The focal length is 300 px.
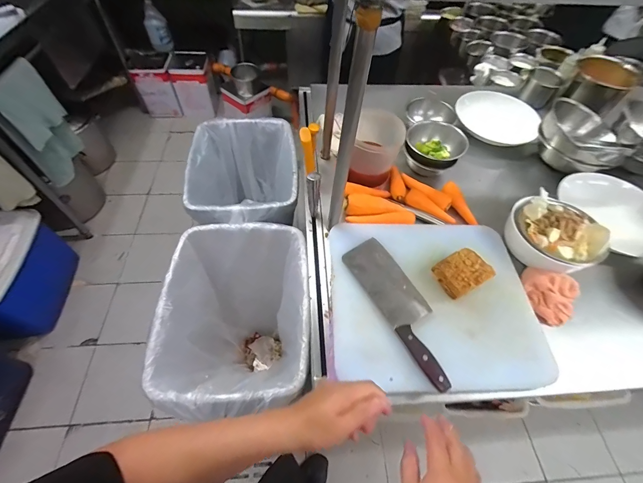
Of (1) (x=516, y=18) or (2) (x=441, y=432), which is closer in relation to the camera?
(2) (x=441, y=432)

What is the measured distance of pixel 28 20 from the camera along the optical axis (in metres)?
1.37

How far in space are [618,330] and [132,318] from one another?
1.73 meters

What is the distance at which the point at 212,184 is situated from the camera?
1198 millimetres

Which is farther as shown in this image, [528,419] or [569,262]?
[528,419]

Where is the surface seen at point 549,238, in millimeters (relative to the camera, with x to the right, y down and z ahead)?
(480, -6, 628)

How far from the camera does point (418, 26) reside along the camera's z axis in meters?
1.63

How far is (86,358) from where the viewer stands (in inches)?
50.72

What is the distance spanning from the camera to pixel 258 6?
154.0cm

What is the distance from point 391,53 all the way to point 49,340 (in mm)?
2077

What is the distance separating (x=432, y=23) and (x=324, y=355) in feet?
5.88

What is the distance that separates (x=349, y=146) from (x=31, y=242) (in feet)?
4.64

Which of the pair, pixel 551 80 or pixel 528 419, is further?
pixel 528 419

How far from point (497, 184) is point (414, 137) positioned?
1.175 ft

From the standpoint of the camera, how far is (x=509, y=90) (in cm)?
114.2

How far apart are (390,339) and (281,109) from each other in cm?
187.4

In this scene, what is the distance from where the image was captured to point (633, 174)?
0.88m

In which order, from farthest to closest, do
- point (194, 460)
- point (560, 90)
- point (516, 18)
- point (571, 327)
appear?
point (516, 18)
point (560, 90)
point (571, 327)
point (194, 460)

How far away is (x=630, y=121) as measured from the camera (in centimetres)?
80.0

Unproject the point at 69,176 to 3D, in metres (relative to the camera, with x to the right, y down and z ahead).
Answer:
(-1.270, -0.329, 1.502)

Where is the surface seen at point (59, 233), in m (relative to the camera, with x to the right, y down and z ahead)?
(-1.336, -0.042, 1.520)

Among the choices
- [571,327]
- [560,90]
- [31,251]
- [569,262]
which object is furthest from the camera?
[31,251]

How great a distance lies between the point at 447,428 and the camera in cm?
39.2
